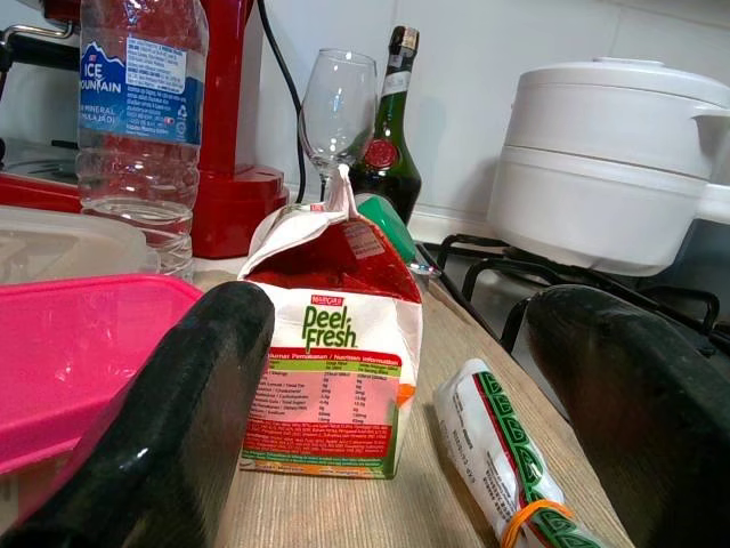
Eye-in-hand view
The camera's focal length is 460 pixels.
The small banded packet seen at (502, 468) to the dark bottle seen at (387, 137), how far?
0.401 m.

How far away does pixel (668, 188) sit from the point where this was shot?
0.371 m.

Give me the depth of pixel (468, 513).
0.154 m.

Of pixel (619, 460) and the Deel Fresh carton seen at (332, 365), which one is farther from the camera?
The Deel Fresh carton seen at (332, 365).

please estimate depth for pixel (252, 267)
0.142 m.

Tell me if the dark bottle seen at (387, 137) is beyond 0.74 m from the camera.
No.

Depth of the small banded packet seen at (502, 468) from the viewer?
0.143 m.

Based on this photo, what's the distance between pixel (503, 203) and the Deel Fresh carton seen at (332, 365)?
0.350 m.

